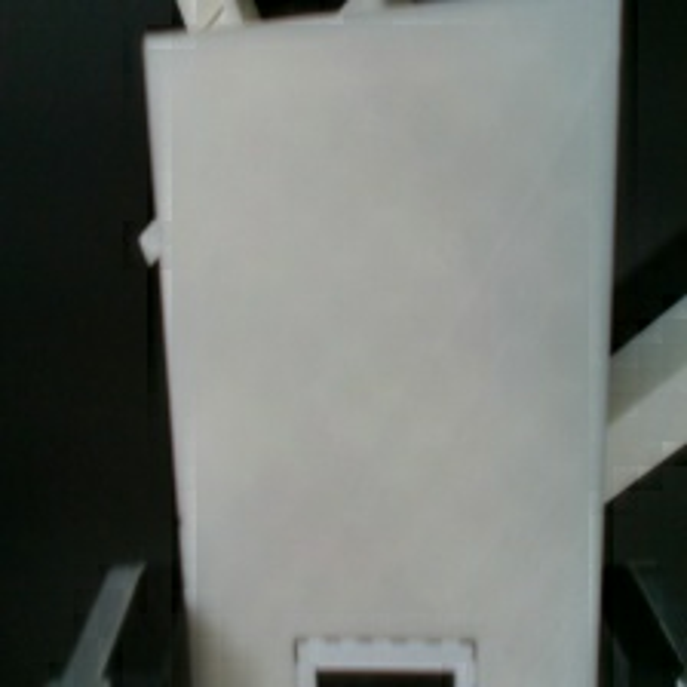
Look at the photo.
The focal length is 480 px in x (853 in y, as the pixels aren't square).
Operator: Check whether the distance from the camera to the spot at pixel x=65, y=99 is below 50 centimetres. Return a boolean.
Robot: true
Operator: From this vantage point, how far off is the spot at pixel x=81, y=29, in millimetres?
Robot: 228
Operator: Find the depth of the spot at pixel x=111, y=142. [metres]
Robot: 0.237
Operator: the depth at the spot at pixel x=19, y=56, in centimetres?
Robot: 23.2
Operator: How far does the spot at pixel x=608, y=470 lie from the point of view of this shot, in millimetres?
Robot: 216
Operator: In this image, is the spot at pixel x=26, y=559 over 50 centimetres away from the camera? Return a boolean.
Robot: false
